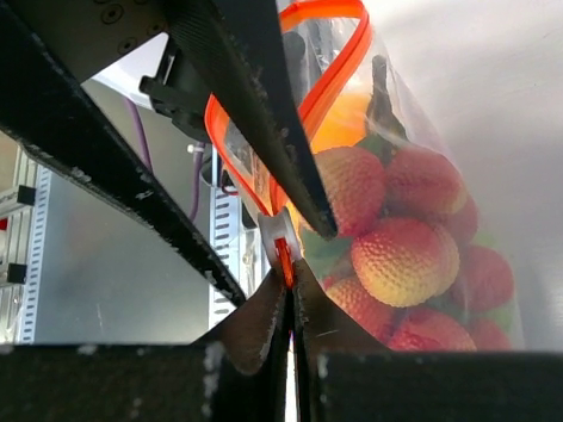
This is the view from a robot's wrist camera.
### Is the point at 422,90 farther from the camera than the point at 216,336? Answer in JSON.
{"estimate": true}

### Is the point at 110,136 farther from the camera than the point at 558,268? Answer in JSON.
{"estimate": false}

### Is the point at 159,248 farther from the camera than the point at 552,132? Answer in JSON.
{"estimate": true}

### How far into the scene is the point at 36,180, counting from the camera (inches)? Answer in JSON.
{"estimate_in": 28}

